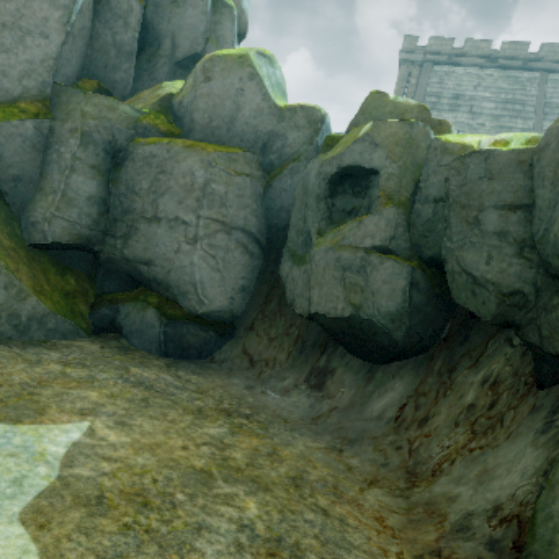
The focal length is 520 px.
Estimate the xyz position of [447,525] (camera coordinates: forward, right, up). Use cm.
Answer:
(804, 246, -371)

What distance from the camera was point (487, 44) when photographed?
170 feet

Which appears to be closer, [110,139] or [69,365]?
[69,365]

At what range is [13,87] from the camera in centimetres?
1517

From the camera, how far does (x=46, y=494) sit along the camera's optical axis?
660 cm

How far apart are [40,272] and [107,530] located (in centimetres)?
1009

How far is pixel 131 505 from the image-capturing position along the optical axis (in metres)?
6.87

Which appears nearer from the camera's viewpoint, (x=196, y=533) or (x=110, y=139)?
(x=196, y=533)

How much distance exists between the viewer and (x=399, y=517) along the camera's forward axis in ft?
27.6

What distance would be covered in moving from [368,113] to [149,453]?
9399 mm

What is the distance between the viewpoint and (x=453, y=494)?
8.53 m

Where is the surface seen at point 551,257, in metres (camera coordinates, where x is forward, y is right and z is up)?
(7.64, 3.47, 0.23)

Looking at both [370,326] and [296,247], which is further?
[296,247]

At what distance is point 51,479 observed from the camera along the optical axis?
6.98m

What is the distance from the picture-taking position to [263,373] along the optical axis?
13.9 meters

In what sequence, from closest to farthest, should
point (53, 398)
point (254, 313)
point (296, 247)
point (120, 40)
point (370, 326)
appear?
point (53, 398), point (370, 326), point (296, 247), point (254, 313), point (120, 40)

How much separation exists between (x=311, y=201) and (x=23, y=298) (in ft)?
25.8

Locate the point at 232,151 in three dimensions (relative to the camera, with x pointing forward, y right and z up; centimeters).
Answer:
(1486, -138, 348)

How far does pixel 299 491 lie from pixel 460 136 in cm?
768

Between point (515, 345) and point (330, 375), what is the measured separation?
4.27 meters

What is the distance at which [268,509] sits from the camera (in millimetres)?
7729

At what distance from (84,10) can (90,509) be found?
1591 centimetres

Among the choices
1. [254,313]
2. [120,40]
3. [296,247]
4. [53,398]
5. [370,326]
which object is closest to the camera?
[53,398]
